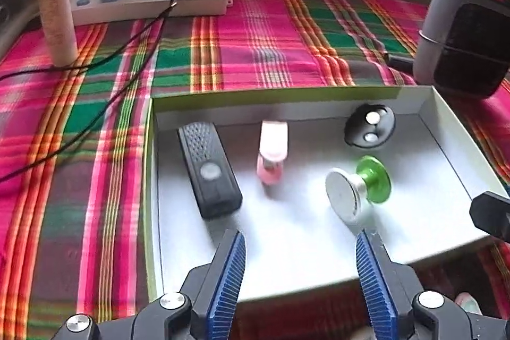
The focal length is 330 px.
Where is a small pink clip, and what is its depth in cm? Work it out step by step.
Location: (274, 132)
Opposite edges: (268, 184), (276, 121)
Apparent size = √((276 − 268)² + (184 − 121)²) = 64 px
Physical size ≈ 4.4 cm
Distance = focal length × physical size ÷ apparent size = 330 × 4.4 ÷ 64 = 22.7 cm
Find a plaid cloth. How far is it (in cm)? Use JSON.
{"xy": [35, 252], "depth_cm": 15.3}
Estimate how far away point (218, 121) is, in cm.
24.2
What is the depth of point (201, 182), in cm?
18.6
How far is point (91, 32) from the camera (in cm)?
32.1
